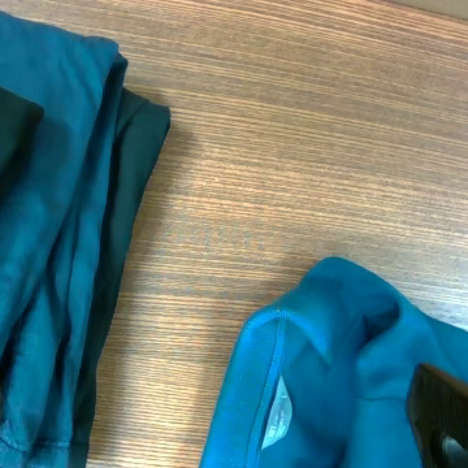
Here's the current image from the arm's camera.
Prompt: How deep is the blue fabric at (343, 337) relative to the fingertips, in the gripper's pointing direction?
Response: 13.8 cm

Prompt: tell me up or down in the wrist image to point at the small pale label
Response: Down

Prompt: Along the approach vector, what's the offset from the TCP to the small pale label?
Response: 10.8 cm

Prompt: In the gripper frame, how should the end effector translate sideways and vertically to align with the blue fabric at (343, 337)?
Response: Right: 8.6 cm, then down: 10.1 cm

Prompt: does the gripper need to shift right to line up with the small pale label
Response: Yep

